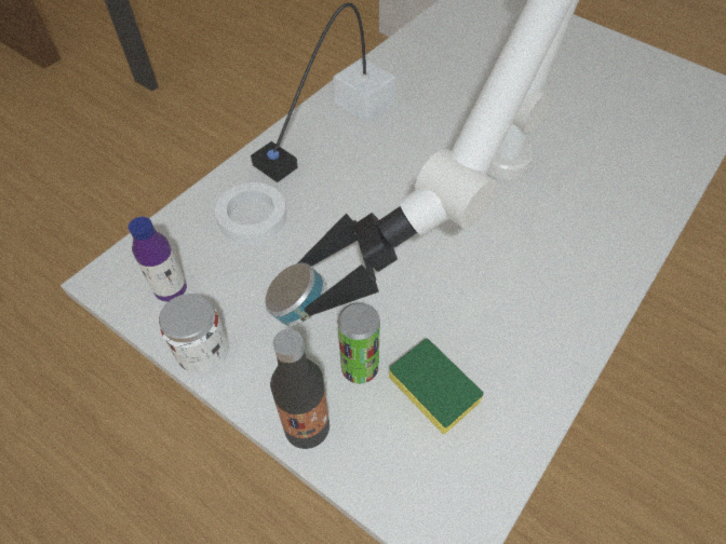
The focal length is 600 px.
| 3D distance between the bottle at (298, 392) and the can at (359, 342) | 11 cm |
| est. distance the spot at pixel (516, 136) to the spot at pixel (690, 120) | 43 cm |
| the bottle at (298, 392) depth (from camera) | 65 cm |
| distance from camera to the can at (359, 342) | 73 cm |
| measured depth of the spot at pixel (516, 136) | 100 cm |
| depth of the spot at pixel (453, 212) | 73 cm |
